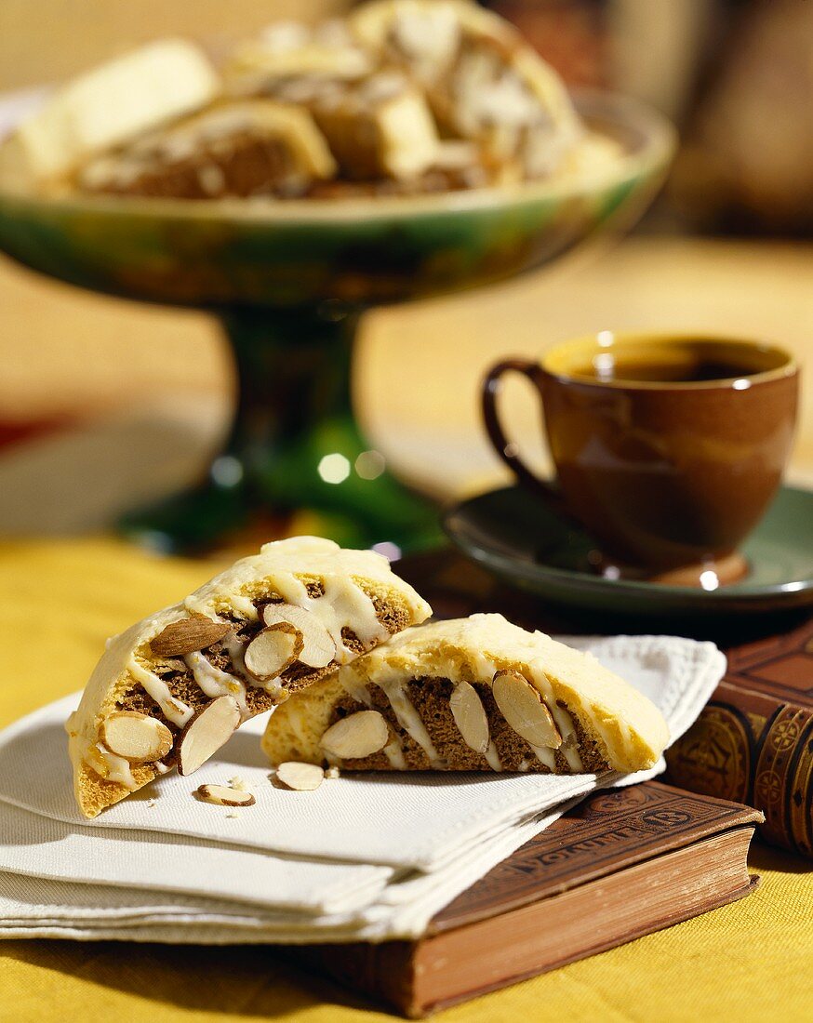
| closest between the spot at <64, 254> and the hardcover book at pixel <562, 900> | the hardcover book at pixel <562, 900> |
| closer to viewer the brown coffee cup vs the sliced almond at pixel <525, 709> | the sliced almond |
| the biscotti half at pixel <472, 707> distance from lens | 556 mm |
